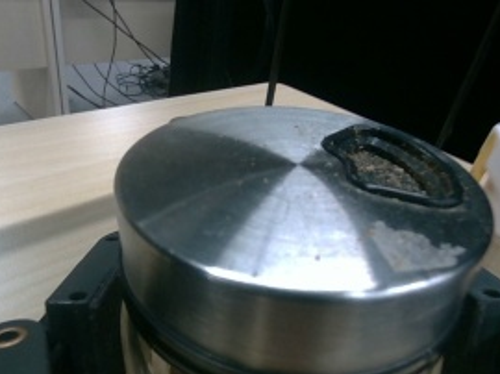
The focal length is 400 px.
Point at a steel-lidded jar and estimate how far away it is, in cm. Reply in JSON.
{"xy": [306, 224], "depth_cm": 5.9}
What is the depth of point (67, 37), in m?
1.485
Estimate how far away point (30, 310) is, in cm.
27.8
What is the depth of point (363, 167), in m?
0.073
